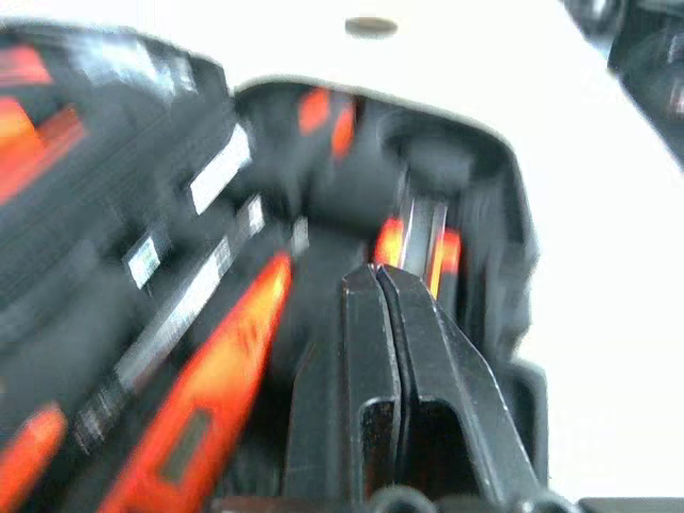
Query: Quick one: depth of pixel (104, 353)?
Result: Roughly 104 mm.
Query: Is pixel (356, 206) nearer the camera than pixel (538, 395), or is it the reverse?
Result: Pixel (538, 395).
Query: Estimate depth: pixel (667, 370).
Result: Roughly 143 mm.
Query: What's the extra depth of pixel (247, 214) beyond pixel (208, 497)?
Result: Roughly 62 mm.
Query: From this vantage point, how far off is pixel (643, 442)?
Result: Roughly 123 mm.
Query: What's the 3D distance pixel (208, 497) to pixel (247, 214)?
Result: Roughly 88 mm.
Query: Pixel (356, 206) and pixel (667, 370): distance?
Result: Roughly 121 mm.
